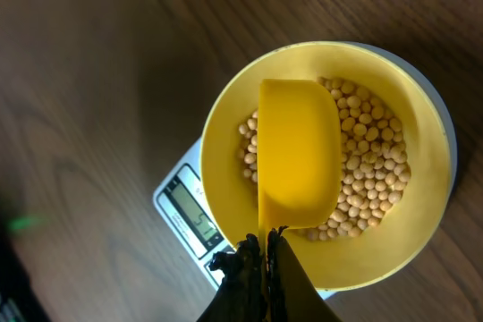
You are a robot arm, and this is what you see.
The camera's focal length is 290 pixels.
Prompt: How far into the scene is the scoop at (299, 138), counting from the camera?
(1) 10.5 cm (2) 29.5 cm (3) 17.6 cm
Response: (1)

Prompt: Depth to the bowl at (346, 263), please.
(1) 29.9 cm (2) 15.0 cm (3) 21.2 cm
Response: (2)

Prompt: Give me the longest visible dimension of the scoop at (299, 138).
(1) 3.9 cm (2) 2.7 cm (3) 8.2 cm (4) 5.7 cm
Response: (4)

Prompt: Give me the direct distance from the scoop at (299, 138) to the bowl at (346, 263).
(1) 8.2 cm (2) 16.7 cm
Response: (1)

